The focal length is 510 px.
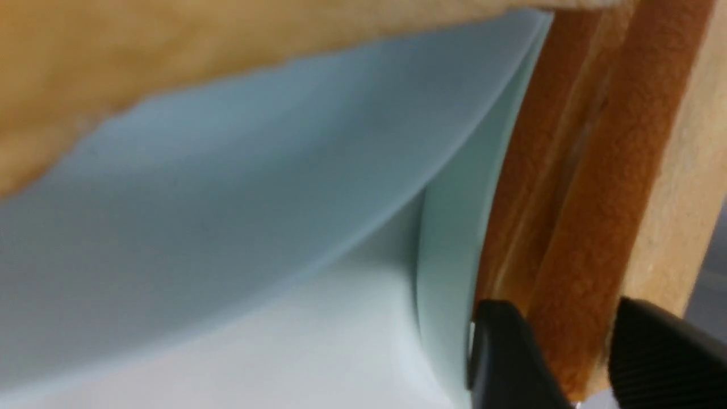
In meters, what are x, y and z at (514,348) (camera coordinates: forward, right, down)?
(0.095, 0.027, 0.026)

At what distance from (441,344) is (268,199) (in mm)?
71

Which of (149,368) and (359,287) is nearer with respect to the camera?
(149,368)

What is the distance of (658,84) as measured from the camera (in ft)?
0.371

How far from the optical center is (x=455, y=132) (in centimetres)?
8.8

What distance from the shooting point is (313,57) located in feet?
0.241

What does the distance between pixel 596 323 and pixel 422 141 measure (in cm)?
5.8

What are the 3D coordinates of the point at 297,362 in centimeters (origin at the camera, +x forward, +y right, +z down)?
(10.5, -1.4, 3.1)

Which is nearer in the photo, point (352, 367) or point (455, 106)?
point (455, 106)

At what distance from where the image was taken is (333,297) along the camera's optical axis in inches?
4.24

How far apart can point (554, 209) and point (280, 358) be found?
0.071 meters

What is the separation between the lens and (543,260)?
0.118 metres

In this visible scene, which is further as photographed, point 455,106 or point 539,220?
point 539,220

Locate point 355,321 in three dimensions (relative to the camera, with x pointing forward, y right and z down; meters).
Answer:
(0.117, -0.002, 0.025)

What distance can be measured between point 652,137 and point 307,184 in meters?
0.081

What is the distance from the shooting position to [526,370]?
90mm

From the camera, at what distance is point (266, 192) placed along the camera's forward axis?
0.070 m

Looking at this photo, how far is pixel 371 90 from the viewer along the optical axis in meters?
0.081

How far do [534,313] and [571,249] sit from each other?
1.6 centimetres

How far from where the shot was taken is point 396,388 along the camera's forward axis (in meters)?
0.143
